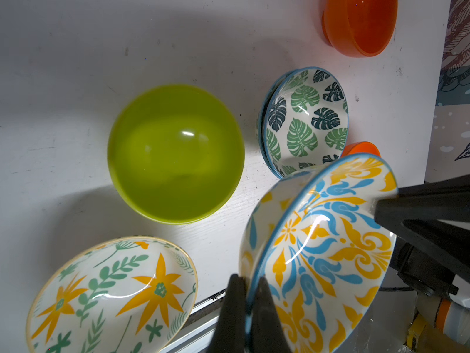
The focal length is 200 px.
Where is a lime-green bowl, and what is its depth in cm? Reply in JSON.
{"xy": [175, 153], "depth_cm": 20.6}
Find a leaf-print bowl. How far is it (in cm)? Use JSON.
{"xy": [305, 122], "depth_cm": 25.0}
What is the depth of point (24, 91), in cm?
15.2
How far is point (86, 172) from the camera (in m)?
0.18
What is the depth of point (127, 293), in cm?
21.0
